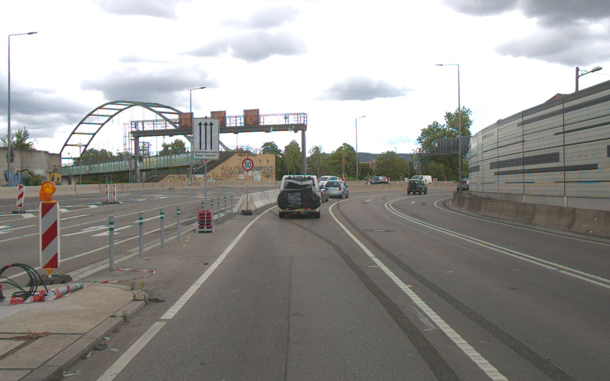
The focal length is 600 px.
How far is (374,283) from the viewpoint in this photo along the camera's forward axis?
9727 millimetres

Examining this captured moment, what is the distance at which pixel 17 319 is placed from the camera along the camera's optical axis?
6635mm

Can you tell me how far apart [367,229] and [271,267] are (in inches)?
397

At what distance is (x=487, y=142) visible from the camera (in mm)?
38371

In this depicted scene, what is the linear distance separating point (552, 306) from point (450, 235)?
454 inches

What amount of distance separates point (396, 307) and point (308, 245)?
26.4 feet

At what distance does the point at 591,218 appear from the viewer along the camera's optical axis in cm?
2015

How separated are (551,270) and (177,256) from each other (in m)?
7.66

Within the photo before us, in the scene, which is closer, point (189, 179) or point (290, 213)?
point (290, 213)

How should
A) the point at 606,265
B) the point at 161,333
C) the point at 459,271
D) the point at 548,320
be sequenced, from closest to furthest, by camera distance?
the point at 161,333, the point at 548,320, the point at 459,271, the point at 606,265

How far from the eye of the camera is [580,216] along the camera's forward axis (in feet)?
68.6

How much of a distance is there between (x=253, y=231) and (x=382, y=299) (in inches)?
484

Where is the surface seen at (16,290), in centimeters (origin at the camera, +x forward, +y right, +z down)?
(913, -438, 144)

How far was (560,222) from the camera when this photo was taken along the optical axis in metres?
22.4

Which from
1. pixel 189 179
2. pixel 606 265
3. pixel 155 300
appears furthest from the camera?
pixel 189 179

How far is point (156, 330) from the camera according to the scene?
637 cm

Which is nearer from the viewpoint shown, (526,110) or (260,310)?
(260,310)

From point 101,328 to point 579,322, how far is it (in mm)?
5371

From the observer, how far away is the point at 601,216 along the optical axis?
1943cm

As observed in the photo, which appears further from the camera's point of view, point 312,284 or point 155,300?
point 312,284

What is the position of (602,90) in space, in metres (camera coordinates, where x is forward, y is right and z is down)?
(21.80, 10.91, -3.51)

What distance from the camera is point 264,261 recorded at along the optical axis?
12.4 m

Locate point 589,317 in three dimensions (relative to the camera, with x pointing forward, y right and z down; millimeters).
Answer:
(7239, 3456, 1473)
